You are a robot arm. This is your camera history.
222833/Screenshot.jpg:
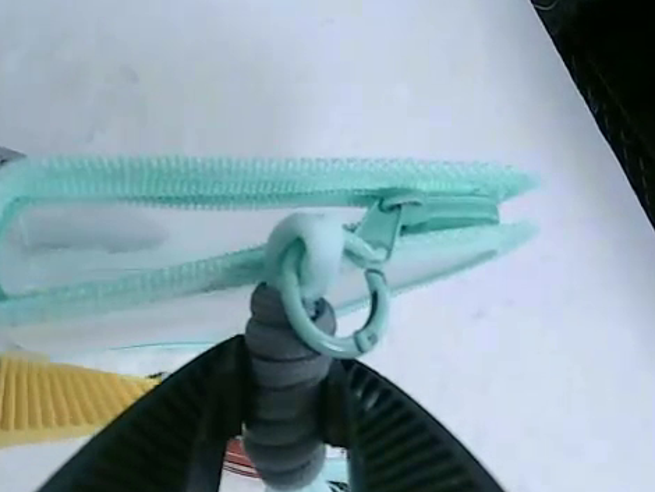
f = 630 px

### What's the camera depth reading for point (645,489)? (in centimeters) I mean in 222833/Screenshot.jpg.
39.4 cm.

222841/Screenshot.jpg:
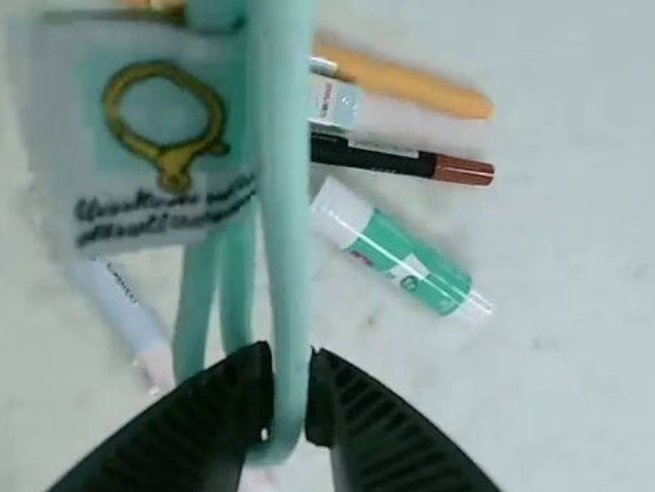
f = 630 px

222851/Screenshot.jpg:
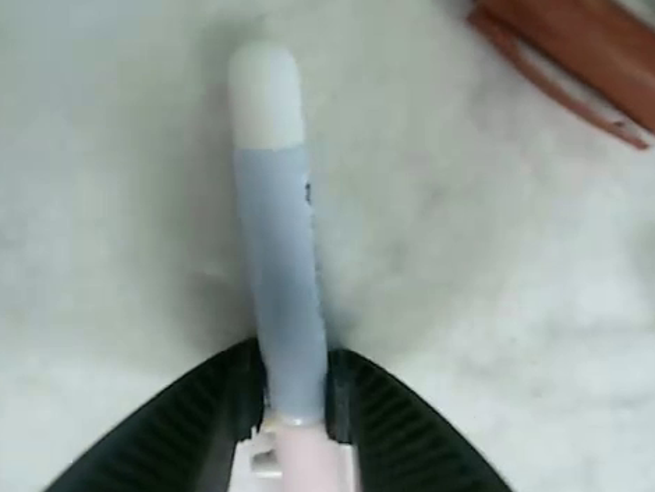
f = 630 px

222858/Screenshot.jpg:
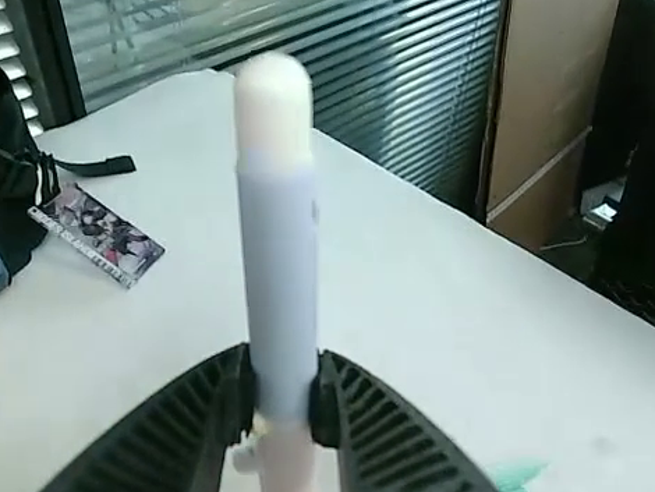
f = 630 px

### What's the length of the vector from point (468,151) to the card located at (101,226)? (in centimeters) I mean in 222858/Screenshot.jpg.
94.6 cm.

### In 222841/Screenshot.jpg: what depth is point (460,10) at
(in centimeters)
24.9 cm.

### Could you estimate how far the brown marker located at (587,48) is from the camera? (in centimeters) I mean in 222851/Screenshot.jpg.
9.5 cm.

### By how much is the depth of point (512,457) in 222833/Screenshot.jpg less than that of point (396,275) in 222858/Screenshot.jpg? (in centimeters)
15.4 cm.

